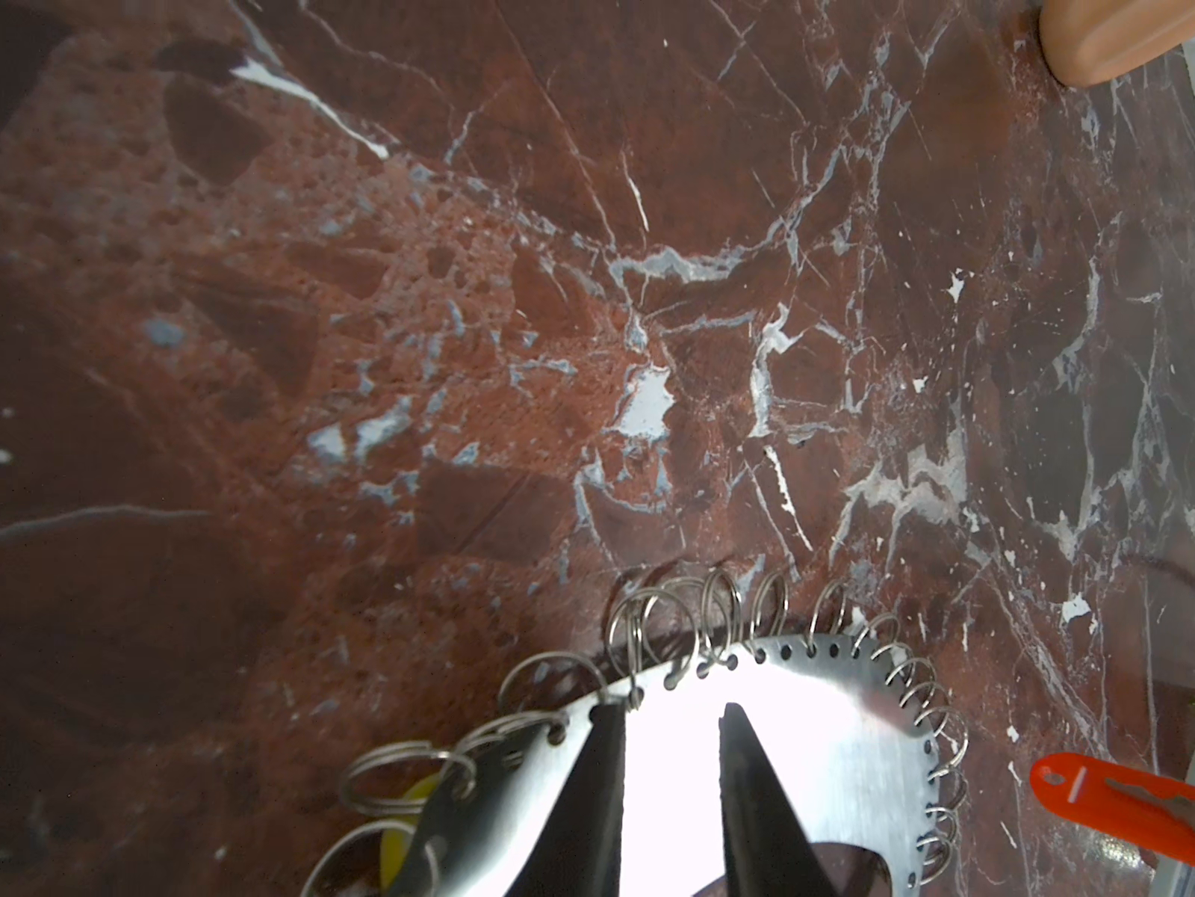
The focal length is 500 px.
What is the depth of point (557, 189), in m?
0.13
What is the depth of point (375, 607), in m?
0.10
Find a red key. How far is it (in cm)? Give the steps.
Pixel: (1137, 808)
Opposite edges: (1140, 847), (1164, 777)
Apparent size = sqrt((1164 - 1140)^2 + (847 - 777)^2) = 74 px
True size ≈ 1.9 cm
Depth = focal length * true size / apparent size = 500 * 1.9 / 74 = 12.8 cm
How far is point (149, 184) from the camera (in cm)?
8.9
